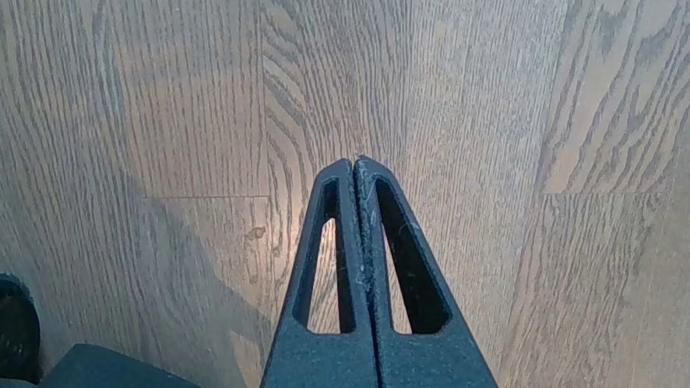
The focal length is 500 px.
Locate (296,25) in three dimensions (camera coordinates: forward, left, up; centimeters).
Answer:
(40.9, 4.1, 13.8)

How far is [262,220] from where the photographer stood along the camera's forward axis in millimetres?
479

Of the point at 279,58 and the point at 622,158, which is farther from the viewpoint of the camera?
the point at 622,158

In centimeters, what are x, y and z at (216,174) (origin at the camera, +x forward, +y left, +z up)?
(45.9, 12.0, 1.7)

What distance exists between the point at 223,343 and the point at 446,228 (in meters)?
0.268

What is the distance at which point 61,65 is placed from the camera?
41.2cm

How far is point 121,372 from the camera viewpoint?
474mm

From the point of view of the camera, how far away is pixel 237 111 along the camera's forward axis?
0.436 metres

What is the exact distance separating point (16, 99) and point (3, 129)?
0.110 ft

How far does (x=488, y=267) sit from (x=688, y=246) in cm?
19.9

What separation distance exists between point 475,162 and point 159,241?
1.021 ft

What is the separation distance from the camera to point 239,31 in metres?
0.409

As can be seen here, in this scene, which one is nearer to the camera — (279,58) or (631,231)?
(279,58)

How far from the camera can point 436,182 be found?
1.537 ft

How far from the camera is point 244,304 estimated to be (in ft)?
1.696

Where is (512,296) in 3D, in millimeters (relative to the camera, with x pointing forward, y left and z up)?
(522, -169, -105)

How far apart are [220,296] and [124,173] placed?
0.158 meters

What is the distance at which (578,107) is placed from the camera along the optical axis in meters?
0.447

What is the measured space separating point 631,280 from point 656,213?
0.243 ft

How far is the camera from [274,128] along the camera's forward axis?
44.4 centimetres
